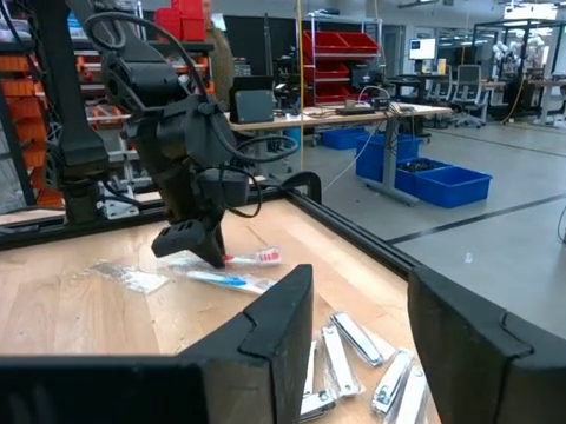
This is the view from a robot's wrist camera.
How much distance separates the camera from the spot at (363, 211), in meters? Leave out the unit.
2.95
Looking at this photo, what's the depth of the spot at (103, 125), in meters? Leave out the unit.
2.14
Given the spot at (388, 98) and the spot at (81, 252), return the one farther from the camera.
spot at (388, 98)
i need the depth for the spot at (25, 165)
Report lengths in meters. Leave out the unit.
2.32
The spot at (209, 405) vs the spot at (256, 48), which is nearer the lens?
spot at (209, 405)
